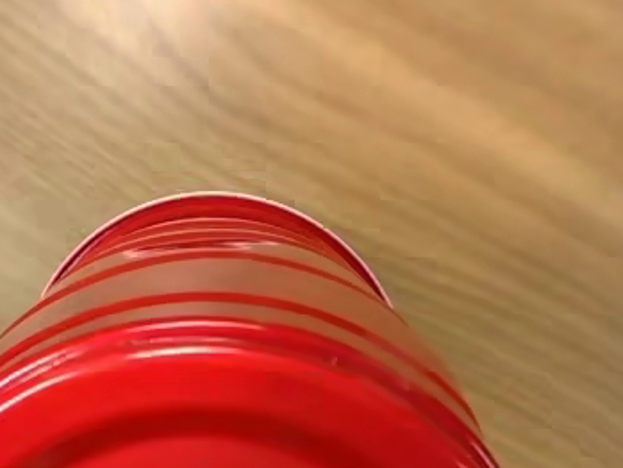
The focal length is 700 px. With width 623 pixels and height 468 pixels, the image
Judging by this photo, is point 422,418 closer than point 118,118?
Yes

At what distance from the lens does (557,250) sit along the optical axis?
25.0 cm

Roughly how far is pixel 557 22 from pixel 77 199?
0.175 meters

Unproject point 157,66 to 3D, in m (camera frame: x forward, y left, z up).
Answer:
(0.239, 0.053, 0.058)

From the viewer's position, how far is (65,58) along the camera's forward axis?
0.771 feet

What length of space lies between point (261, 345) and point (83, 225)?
0.186m

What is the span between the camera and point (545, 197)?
25.1 cm

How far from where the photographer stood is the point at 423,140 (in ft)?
0.814

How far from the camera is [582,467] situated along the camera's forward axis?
0.797 ft

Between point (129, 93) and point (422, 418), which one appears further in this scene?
point (129, 93)

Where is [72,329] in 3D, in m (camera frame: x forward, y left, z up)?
(0.062, 0.022, -0.009)

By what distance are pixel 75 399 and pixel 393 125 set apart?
20.4 cm

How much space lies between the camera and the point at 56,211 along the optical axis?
0.229m

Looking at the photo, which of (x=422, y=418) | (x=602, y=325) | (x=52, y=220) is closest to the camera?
(x=422, y=418)

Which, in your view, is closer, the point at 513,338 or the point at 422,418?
the point at 422,418

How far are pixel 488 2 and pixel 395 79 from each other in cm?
4.2

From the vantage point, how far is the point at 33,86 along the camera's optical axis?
0.232 meters

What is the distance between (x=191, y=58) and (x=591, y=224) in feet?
0.483

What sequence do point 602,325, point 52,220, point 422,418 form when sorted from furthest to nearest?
point 602,325
point 52,220
point 422,418

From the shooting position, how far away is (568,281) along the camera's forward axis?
0.249 metres

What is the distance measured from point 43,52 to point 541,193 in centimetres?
17.7

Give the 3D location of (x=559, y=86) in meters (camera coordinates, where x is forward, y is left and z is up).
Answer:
(0.256, -0.083, 0.050)

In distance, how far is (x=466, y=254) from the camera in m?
0.246
